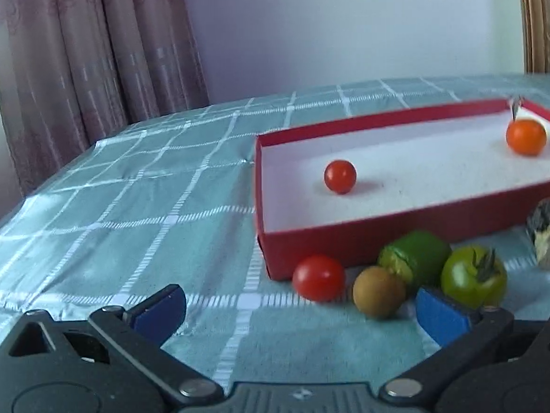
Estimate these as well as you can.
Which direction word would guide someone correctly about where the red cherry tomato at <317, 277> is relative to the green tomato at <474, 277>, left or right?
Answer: left
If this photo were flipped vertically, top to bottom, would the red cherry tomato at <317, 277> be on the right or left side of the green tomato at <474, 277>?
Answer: left
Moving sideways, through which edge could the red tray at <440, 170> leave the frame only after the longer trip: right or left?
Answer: left
